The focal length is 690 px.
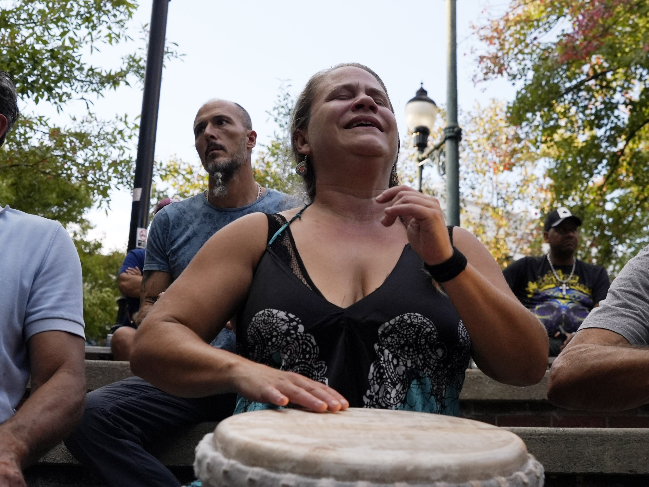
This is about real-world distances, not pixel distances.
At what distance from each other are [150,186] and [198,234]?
87.8 inches

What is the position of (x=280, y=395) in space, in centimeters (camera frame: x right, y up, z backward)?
(-10, -33, -153)

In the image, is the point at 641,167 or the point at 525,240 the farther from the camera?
the point at 525,240

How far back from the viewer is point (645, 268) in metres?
1.98

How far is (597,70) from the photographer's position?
34.2 ft

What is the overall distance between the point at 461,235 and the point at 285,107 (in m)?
11.5

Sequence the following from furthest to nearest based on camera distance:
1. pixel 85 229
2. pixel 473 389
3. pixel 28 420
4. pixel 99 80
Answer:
pixel 85 229 → pixel 99 80 → pixel 473 389 → pixel 28 420

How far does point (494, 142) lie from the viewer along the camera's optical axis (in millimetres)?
22676

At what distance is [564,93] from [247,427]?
410 inches

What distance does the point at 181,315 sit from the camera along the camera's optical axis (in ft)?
6.40

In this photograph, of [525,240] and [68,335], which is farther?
[525,240]

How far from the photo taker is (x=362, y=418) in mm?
1436

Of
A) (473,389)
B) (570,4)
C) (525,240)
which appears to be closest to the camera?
(473,389)

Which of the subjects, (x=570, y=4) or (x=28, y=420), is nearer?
(x=28, y=420)

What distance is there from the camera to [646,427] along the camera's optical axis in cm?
415

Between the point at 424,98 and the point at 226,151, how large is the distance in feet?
18.9

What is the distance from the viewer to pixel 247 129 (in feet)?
14.9

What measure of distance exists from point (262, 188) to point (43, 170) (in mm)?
6010

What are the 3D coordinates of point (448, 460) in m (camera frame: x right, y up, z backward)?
(0.21, -0.37, -1.17)

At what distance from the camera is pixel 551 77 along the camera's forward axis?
34.4 ft

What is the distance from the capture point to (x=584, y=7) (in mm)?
10265

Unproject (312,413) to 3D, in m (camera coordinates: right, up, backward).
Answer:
(-0.03, -0.36, -1.47)

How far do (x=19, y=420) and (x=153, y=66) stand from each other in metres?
4.56
